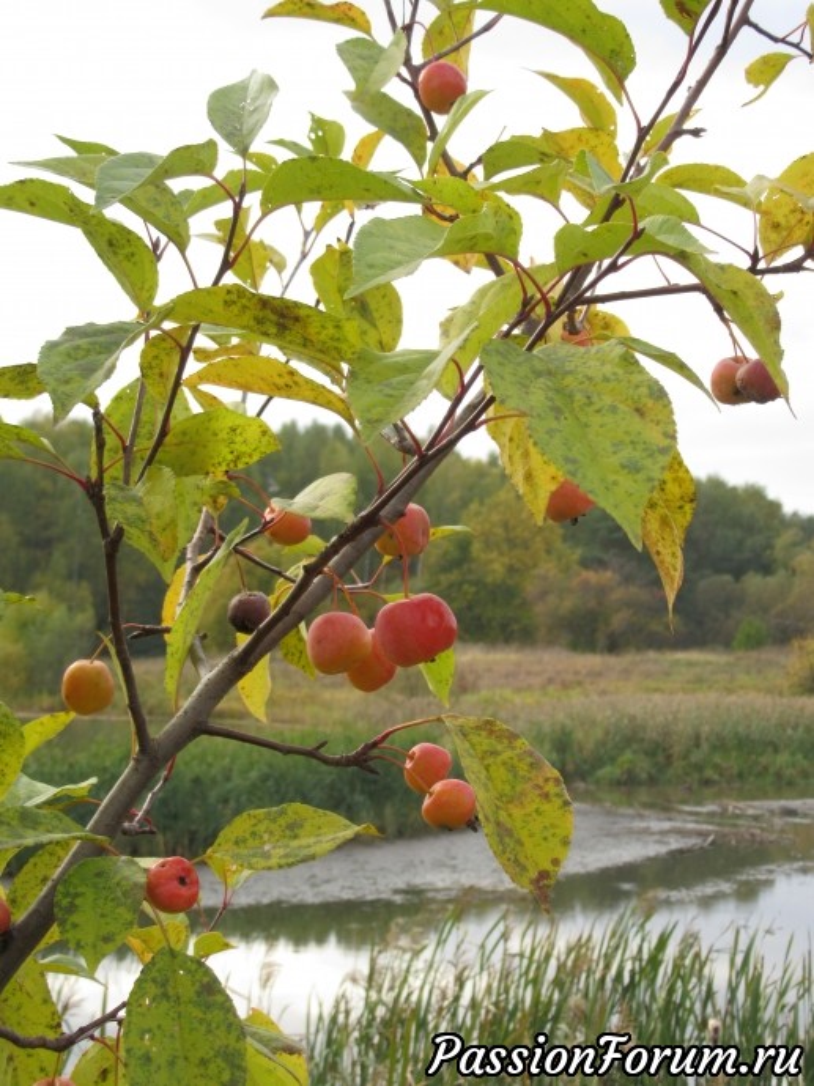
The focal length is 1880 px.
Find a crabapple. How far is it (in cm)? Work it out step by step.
Position in the image: (416, 628)
Endpoints: (380, 642), (454, 616)
Apparent size = √((454 - 380)² + (642 - 616)²) = 78 px
Real size ≈ 2.8 cm
Distance = focal length × real size / apparent size = 1880 × 2.8 / 78 = 67.5 cm
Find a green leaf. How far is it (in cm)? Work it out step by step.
Position in the image: (591, 419)
Endpoints: (493, 342), (657, 483)
Apparent size = √((657 - 493)² + (483 - 342)²) = 216 px
Real size ≈ 6.0 cm
Distance = focal length × real size / apparent size = 1880 × 6.0 / 216 = 52.2 cm
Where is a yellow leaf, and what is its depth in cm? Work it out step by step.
Position in the image: (515, 801)
Endpoints: (477, 718), (547, 907)
Apparent size = √((547 - 477)² + (907 - 718)²) = 202 px
Real size ≈ 6.8 cm
Distance = focal length × real size / apparent size = 1880 × 6.8 / 202 = 63.3 cm
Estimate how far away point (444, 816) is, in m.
0.745
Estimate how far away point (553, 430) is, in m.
0.508
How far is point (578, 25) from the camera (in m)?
0.638
